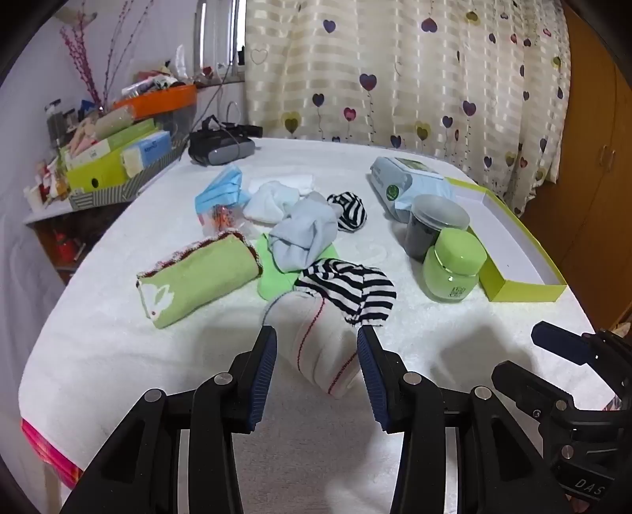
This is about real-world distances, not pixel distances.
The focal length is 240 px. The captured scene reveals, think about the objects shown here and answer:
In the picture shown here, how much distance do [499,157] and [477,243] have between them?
37.22 inches

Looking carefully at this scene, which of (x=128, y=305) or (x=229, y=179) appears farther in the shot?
(x=229, y=179)

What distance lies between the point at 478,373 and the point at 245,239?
0.783 feet

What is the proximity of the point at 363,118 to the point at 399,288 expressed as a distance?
727mm

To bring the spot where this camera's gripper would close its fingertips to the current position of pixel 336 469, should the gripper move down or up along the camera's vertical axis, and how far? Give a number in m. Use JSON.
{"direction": "down", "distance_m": 0.088}

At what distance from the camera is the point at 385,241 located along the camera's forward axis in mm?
282

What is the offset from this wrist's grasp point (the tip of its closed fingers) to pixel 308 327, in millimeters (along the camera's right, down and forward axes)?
(-4, 0, 11)

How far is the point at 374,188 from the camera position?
0.393 meters

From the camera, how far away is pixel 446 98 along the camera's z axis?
1.979 feet

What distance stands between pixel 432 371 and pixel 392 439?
64 millimetres

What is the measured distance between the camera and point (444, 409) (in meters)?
0.063

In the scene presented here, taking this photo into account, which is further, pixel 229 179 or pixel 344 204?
pixel 344 204

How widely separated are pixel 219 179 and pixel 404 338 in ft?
0.865

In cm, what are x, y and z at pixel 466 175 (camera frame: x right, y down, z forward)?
(41.5, -25.6, 54.2)

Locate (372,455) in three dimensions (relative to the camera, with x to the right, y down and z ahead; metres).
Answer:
(0.036, 0.119, 0.118)

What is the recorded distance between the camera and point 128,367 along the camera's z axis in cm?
14.2

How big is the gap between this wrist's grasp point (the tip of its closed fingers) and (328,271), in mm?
81

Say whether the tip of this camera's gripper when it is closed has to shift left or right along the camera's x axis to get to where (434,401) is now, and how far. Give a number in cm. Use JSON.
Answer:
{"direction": "right", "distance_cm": 3.8}

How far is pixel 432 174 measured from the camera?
288 mm

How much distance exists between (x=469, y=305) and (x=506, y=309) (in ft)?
0.189

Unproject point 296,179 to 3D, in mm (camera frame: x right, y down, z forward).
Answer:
(-28, -132, 344)

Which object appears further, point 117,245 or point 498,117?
point 498,117

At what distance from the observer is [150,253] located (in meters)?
0.242

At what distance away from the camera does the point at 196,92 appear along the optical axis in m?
0.628

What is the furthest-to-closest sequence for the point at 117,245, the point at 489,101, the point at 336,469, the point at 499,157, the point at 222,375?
the point at 499,157 → the point at 489,101 → the point at 117,245 → the point at 336,469 → the point at 222,375

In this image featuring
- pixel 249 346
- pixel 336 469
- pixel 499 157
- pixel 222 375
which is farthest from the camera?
pixel 499 157

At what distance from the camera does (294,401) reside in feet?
0.478
